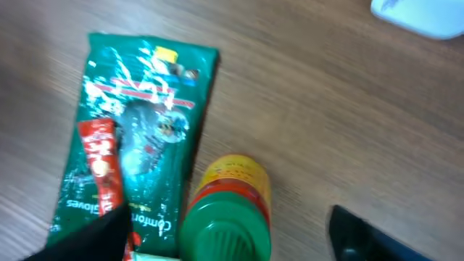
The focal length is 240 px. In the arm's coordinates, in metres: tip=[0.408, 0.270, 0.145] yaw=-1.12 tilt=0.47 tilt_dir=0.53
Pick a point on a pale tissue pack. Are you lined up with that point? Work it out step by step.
Pale tissue pack: pixel (431, 17)
Spot straight below the gripper: (229, 213)
Offset right in the image ≈ 0.178 m
Offset up in the image ≈ 0.144 m
Image right, in the arm's axes = (cos(yaw), sin(yaw)) = (cos(-1.12), sin(-1.12)) = (0.436, -0.900)
Image up, in the arm's axes = (-sin(yaw), cos(yaw)) = (0.900, 0.436)
Move = offset right · image right + offset up · image up = 0.178 · (0.436, -0.900) + 0.144 · (0.900, 0.436) = (0.207, -0.097) m
New position = tip + move = (0.408, 0.270) + (0.207, -0.097) = (0.615, 0.173) m
Distance to move = √(0.207² + (-0.097)²) = 0.229 m
Lined up (within 0.02 m)? 0.229 ≥ 0.02, so no
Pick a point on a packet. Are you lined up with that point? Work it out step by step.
Packet: pixel (148, 72)
Spot straight below the gripper: (229, 213)
Offset right in the image ≈ -0.091 m
Offset up in the image ≈ 0.099 m
Image right, in the arm's axes = (cos(yaw), sin(yaw)) = (cos(-1.12), sin(-1.12)) = (0.436, -0.900)
Image up, in the arm's axes = (-sin(yaw), cos(yaw)) = (0.900, 0.436)
Move = offset right · image right + offset up · image up = -0.091 · (0.436, -0.900) + 0.099 · (0.900, 0.436) = (0.049, 0.125) m
New position = tip + move = (0.408, 0.270) + (0.049, 0.125) = (0.457, 0.395) m
Distance to move = √(0.049² + 0.125²) = 0.134 m
Lined up (within 0.02 m)? 0.134 ≥ 0.02, so no
